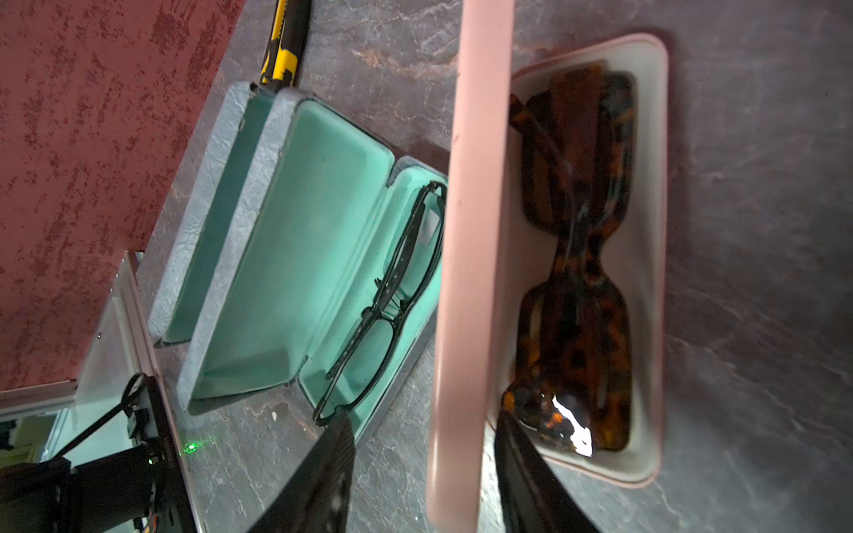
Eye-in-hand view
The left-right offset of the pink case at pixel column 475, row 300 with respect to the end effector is 1.4 centimeters right.
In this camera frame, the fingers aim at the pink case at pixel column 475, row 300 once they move up.
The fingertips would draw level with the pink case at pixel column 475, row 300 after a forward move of 0.5 centimeters.
